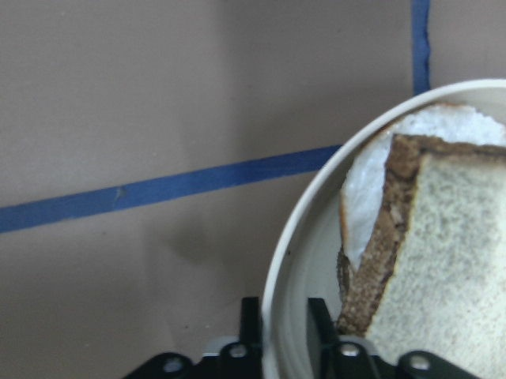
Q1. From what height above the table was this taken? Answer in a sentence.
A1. The lens's height over the table is 15.3 centimeters.

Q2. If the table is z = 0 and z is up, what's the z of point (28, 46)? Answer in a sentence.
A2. Point (28, 46) is 0.0 centimeters above the table.

